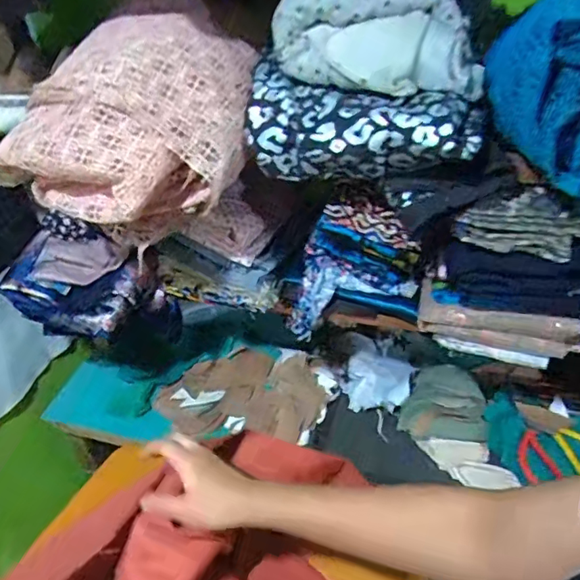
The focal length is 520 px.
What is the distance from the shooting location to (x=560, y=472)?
0.79m

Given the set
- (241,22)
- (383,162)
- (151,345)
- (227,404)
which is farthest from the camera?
(151,345)

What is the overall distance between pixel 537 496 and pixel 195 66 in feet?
1.82

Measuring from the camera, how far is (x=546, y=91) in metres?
0.48

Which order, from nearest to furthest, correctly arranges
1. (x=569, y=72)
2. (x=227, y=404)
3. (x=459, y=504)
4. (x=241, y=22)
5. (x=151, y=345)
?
(x=459, y=504) < (x=569, y=72) < (x=241, y=22) < (x=227, y=404) < (x=151, y=345)

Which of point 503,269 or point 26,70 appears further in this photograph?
point 26,70

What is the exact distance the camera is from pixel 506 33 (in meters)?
0.57

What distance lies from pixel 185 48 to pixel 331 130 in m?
0.21

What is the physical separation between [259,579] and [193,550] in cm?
12.3

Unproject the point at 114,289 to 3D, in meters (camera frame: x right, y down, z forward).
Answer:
(-0.261, -0.001, 0.774)

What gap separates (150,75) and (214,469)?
16.80 inches

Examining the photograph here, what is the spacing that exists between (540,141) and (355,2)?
0.24 m

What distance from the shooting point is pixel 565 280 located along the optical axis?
608 millimetres

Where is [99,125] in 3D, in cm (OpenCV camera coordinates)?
(-20.6, -17.8, 56.2)

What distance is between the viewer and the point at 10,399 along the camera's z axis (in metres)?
1.01

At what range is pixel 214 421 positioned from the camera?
93.4 centimetres

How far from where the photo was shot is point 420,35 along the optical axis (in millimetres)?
631

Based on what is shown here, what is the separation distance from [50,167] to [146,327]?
1.702 feet

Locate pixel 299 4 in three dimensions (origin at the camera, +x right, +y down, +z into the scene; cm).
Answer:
(1.0, -30.2, 55.1)

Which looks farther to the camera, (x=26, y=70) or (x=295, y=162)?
(x=26, y=70)

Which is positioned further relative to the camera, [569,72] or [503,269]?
[503,269]

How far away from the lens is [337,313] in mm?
772

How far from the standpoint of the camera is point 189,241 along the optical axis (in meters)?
0.78
